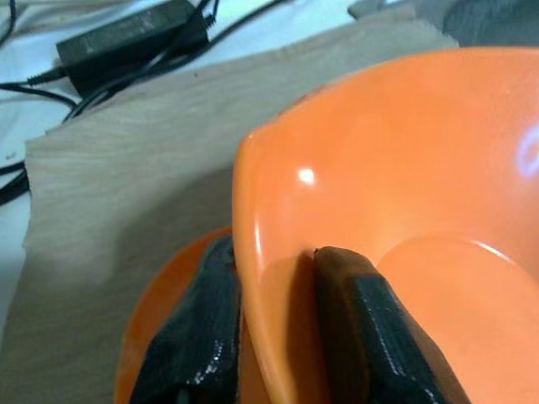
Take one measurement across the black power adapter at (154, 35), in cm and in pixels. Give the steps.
True span ≈ 13.4 cm
Endpoints: (64, 72), (203, 16)
Span in pixels = √((203 - 64)² + (72 - 16)²) = 150 px
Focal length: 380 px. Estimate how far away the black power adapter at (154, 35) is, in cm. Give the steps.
Distance = focal length · true span / span in pixels = 380 · 13.4 / 150 = 33.9 cm
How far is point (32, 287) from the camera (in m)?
0.233
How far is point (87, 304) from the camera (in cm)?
21.7
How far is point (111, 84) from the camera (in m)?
0.336
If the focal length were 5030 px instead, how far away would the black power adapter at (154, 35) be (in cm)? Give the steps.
Distance = focal length · true span / span in pixels = 5030 · 13.4 / 150 = 449.3 cm
